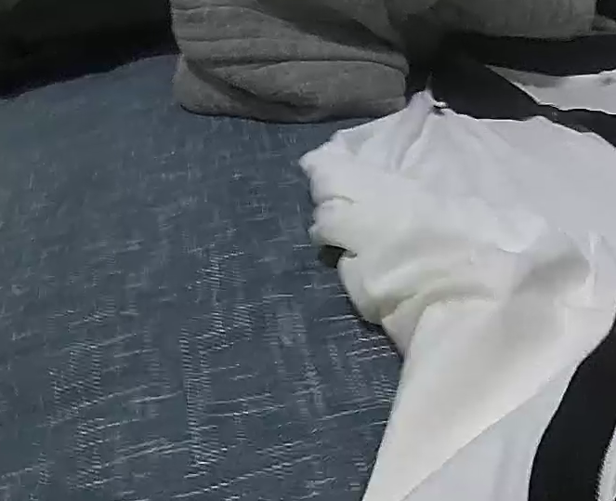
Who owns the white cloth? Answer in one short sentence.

I can't tell from the photo who owns it.

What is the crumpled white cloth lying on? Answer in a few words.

A blue-grey woven-looking surface

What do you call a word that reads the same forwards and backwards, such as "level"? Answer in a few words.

A palindrome

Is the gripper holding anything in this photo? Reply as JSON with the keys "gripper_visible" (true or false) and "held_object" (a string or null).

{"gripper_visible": false, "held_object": null}

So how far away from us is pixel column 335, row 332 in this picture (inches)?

8.0

